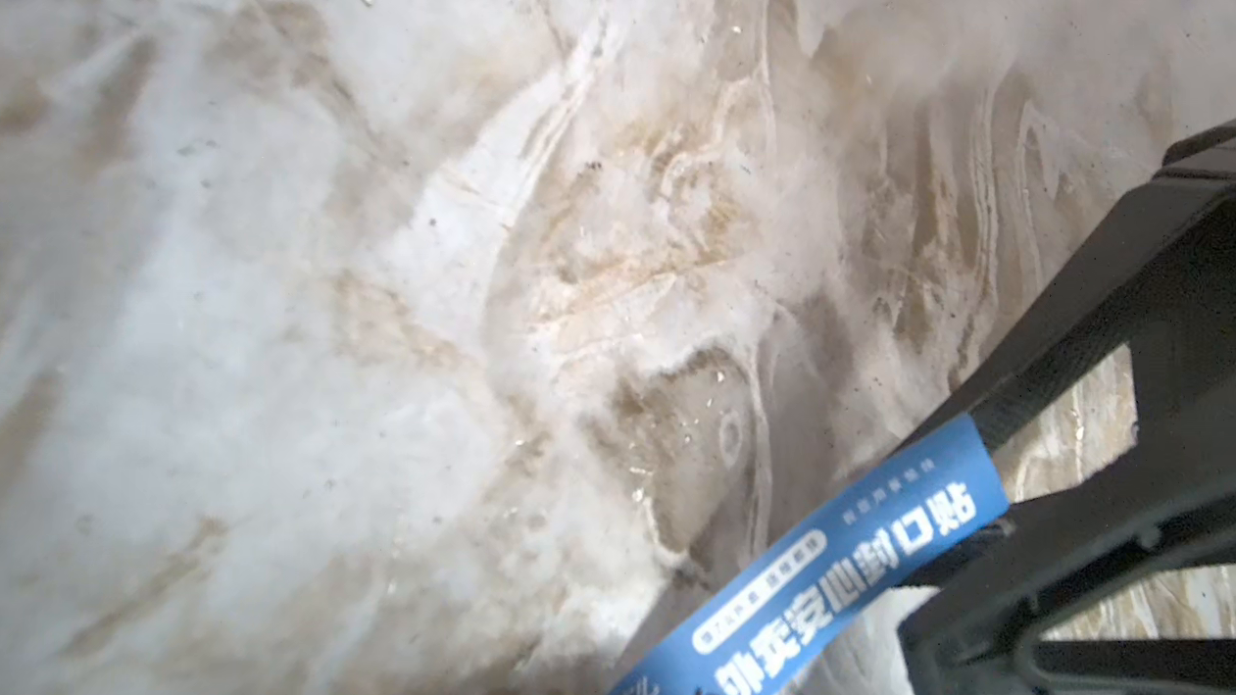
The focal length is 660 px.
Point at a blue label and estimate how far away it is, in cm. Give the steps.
Pixel: (905, 515)
Edge pixels: (749, 568), (822, 648)
Size in pixels = sqrt((822 - 749)**2 + (648 - 568)**2) = 108 px
Actual size ~ 1.7 cm
Depth = focal length * actual size / size in pixels = 660 * 1.7 / 108 = 10.4 cm
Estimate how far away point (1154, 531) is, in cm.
7.7
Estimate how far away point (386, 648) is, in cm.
8.5
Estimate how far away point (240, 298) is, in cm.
8.5
